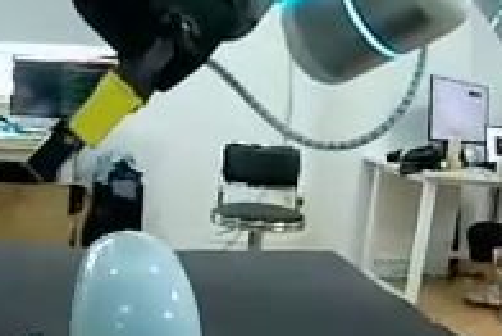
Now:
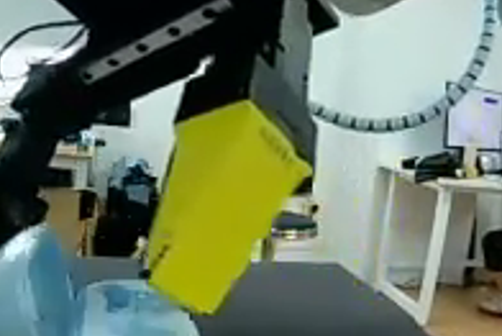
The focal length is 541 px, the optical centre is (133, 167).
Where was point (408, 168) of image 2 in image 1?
[393, 160]
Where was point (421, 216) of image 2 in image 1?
[405, 209]
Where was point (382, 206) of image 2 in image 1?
[367, 199]
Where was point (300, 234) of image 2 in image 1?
[287, 227]
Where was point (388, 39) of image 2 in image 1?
hidden
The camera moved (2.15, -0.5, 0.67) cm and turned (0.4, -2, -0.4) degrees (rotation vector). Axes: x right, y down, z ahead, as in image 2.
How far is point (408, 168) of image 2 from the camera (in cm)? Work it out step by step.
Same point in image 1: (393, 160)
Lens distortion: too large to triangulate
Depth by eye ≈ 235.4 cm
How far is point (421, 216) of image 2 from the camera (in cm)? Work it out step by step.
Same point in image 1: (405, 209)
Lens distortion: too large to triangulate
Depth by eye ≈ 259.1 cm
